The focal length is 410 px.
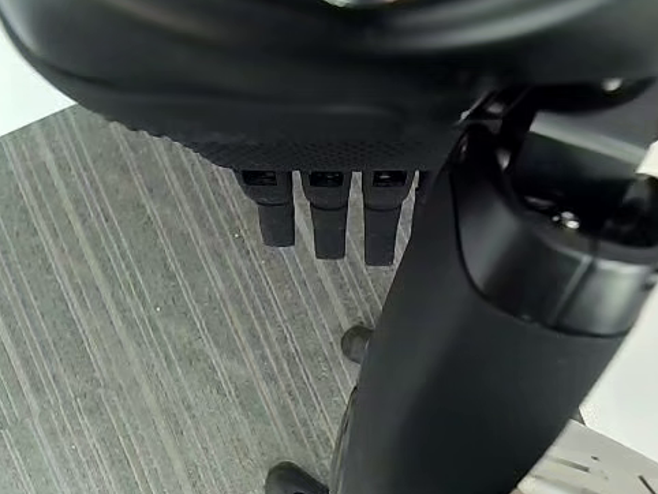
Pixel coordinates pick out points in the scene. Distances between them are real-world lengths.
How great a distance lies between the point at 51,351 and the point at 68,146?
29.3 cm

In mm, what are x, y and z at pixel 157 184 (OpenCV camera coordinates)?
(-244, -89, 614)

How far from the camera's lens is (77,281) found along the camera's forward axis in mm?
618

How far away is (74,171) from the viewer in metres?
0.621

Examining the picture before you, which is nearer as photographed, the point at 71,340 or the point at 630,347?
the point at 630,347

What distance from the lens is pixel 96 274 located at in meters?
0.616

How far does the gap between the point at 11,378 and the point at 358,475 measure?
711mm

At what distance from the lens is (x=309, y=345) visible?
0.597m

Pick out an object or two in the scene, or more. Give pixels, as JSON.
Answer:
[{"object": "grey carpet", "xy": [108, 311]}]

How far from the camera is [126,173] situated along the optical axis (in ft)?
2.024

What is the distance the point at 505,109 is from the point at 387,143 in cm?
2.0

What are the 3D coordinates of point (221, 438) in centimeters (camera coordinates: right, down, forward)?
(-15.1, 27.4, 60.3)

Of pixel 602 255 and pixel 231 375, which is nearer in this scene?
pixel 602 255

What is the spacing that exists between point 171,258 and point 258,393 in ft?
0.756

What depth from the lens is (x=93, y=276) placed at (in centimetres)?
61.7

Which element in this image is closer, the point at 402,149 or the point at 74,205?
the point at 402,149

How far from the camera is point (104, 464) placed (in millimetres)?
611

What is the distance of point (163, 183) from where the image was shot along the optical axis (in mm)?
613
